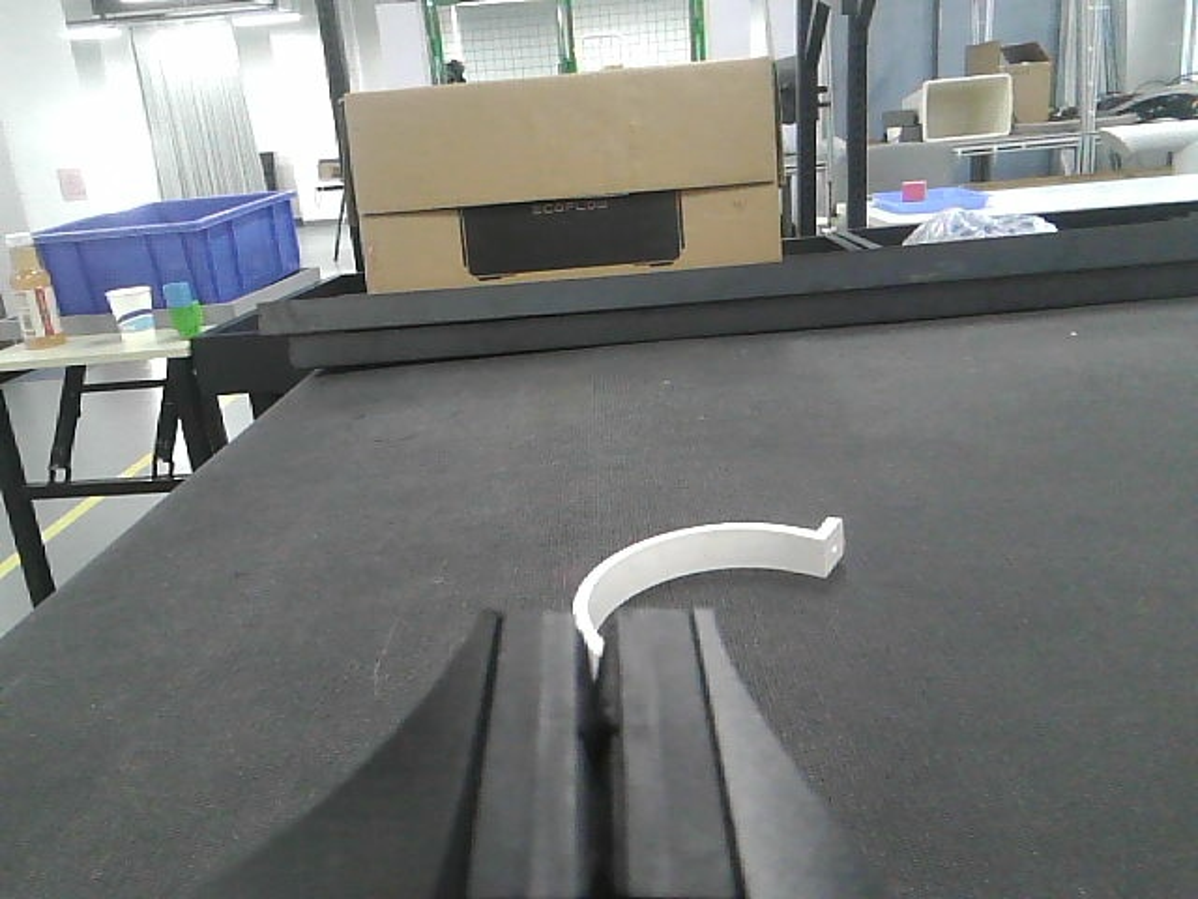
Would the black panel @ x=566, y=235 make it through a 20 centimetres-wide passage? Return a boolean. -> true
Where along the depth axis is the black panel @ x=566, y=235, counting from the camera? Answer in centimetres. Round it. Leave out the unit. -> 103
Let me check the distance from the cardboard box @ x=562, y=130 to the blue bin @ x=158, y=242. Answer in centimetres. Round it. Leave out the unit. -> 94
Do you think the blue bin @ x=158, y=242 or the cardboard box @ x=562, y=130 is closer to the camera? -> cardboard box
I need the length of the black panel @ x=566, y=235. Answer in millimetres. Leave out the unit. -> 242
